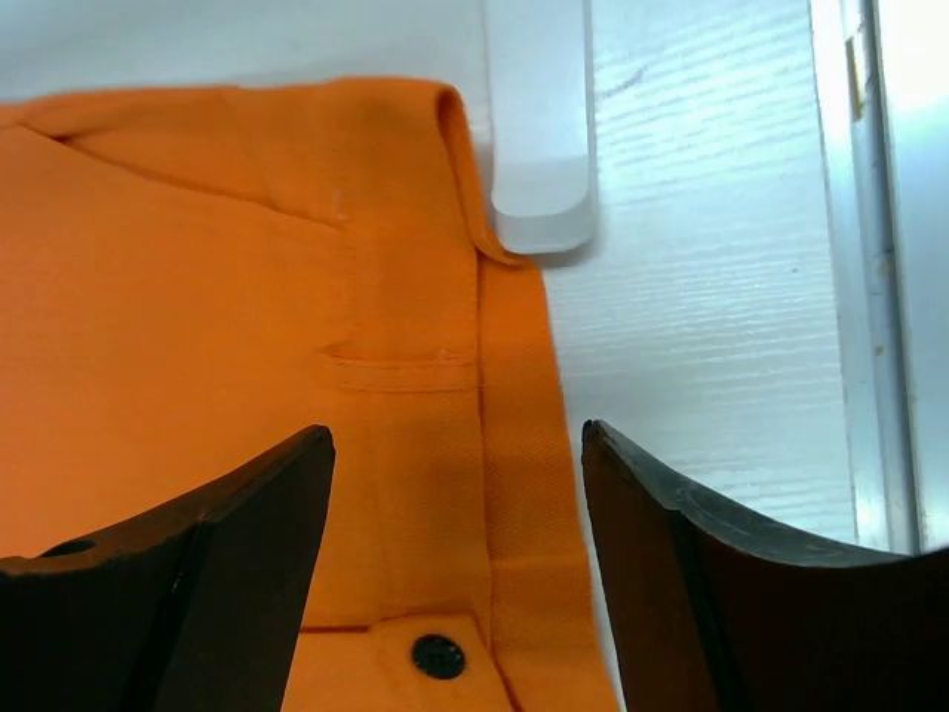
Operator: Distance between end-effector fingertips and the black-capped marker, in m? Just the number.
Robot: Black-capped marker not visible.
Operator: Give a pixel on a dark button, and its distance along the optical axis in m.
Robot: (435, 654), 0.214m
